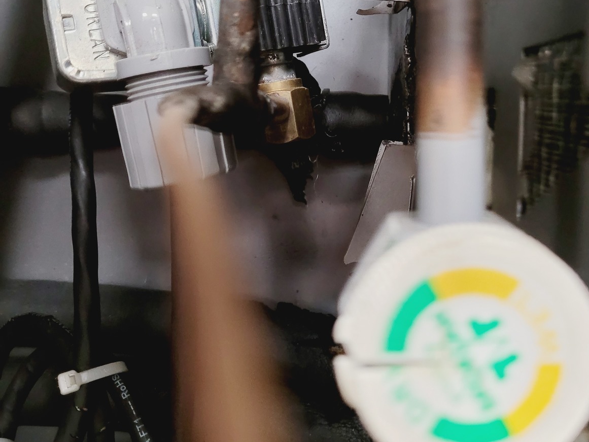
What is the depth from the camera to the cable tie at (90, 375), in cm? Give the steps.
Edge pixels: (58, 385), (125, 363)
Actual size across the line of sight ≈ 2.1 cm
Size in pixels = √((125 - 58)² + (385 - 363)²) = 71 px
Focal length ≈ 660 px
Distance from the camera = focal length × actual size / size in pixels = 660 × 2.1 / 71 = 19.5 cm
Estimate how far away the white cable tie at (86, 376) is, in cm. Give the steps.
Edge pixels: (58, 386), (125, 364)
Actual size across the line of sight ≈ 2.1 cm
Size in pixels = √((125 - 58)² + (386 - 364)²) = 71 px
Distance from the camera = focal length × actual size / size in pixels = 660 × 2.1 / 71 = 19.5 cm
